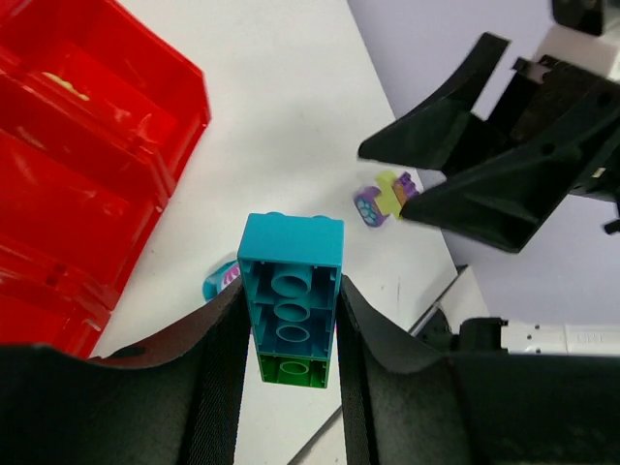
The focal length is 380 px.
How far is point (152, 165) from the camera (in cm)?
32.3
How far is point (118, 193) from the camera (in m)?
0.36
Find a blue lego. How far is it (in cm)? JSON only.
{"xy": [289, 256], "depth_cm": 10.8}
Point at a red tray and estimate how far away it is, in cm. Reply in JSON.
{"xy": [80, 232], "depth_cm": 33.7}
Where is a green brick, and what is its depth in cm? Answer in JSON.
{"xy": [281, 370], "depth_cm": 16.8}
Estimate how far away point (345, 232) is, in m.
0.60
